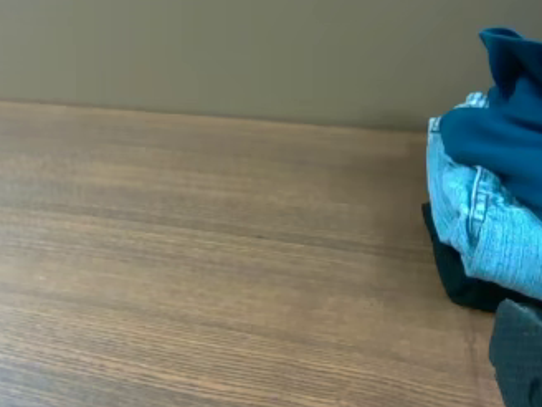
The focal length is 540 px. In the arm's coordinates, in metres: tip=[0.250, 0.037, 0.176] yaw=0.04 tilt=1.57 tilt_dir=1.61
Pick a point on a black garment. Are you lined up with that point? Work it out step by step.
Black garment: at (473, 293)
Where the gripper would land if lowered vertically: below the picture
Offset right in the picture ≈ 0.148 m
Offset up in the picture ≈ 0.203 m
Picture right, in the arm's axes = (cos(yaw), sin(yaw)) = (cos(0.04), sin(0.04)) = (0.999, 0.040)
Picture up, in the arm's axes = (-sin(yaw), cos(yaw)) = (-0.040, 0.999)
Move = offset right · picture right + offset up · picture up = 0.148 · (0.999, 0.040) + 0.203 · (-0.040, 0.999) = (0.140, 0.209) m
Goal = tip + move = (0.250, 0.037) + (0.140, 0.209) = (0.390, 0.246) m
Length of the move = √(0.140² + 0.209²) = 0.252 m
Lined up (within 0.02 m)? 0.252 ≥ 0.02, so no
